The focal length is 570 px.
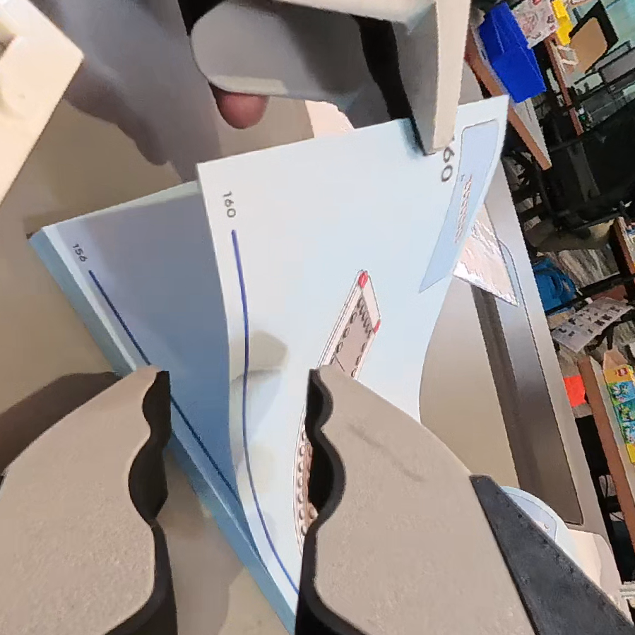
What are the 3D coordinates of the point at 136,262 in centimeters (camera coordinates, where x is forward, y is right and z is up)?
(16.3, -5.3, 1.5)

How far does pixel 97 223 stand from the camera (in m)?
0.159

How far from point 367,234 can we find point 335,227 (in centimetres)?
1.3

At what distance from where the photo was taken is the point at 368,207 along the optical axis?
154 mm

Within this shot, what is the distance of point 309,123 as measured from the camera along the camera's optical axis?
31.8 centimetres

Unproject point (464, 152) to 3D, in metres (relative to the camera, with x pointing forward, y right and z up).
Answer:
(0.180, 0.040, 0.045)

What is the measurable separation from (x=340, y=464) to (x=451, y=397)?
251 mm

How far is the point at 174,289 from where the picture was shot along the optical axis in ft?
0.546

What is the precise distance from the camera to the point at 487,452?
348 millimetres

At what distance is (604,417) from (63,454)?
1.654 meters

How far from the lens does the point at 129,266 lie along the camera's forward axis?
0.529ft

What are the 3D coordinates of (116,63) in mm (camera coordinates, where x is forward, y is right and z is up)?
(206, -71, 86)

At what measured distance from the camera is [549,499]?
411 millimetres

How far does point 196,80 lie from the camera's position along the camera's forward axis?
0.801 ft

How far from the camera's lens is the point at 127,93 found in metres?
0.205
